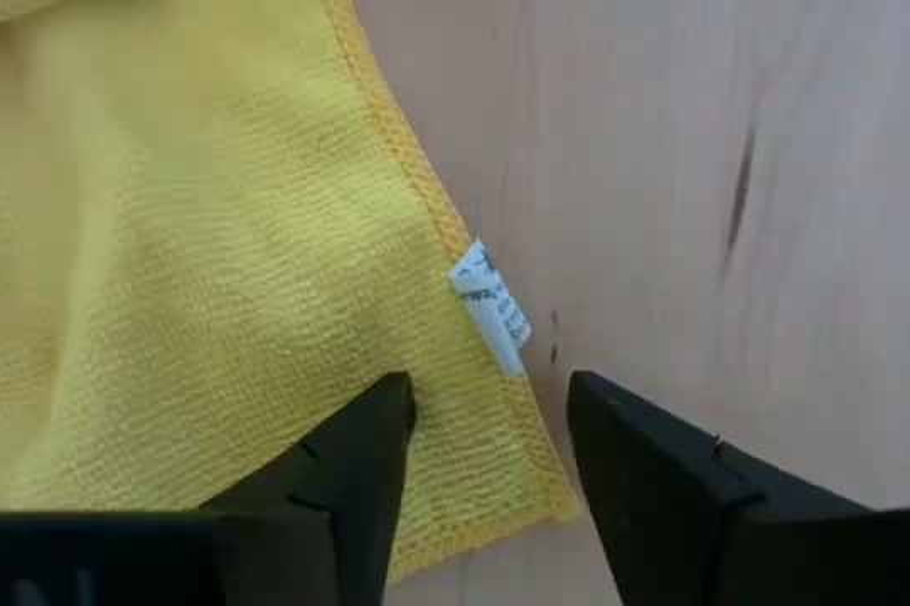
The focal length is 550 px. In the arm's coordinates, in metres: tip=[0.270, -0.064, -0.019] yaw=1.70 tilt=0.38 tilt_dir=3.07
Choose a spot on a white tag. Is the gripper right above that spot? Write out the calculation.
White tag: pixel (491, 310)
Where the gripper would land: (483, 403)
Offset right in the picture: about -0.001 m
Offset up in the picture: about 0.018 m
Picture right, in the arm's axes = (cos(yaw), sin(yaw)) = (cos(1.70), sin(1.70)) = (-0.129, 0.992)
Picture up, in the arm's axes = (-sin(yaw), cos(yaw)) = (-0.992, -0.129)
Move = offset right * picture right + offset up * picture up = -0.001 * (-0.129, 0.992) + 0.018 * (-0.992, -0.129) = (-0.018, -0.003) m
New position = tip + move = (0.270, -0.064) + (-0.018, -0.003) = (0.252, -0.067) m
Length of the move = sqrt((-0.018)^2 + (-0.003)^2) = 0.018 m
Lined up (within 0.02 m)? 0.018 < 0.02, so yes
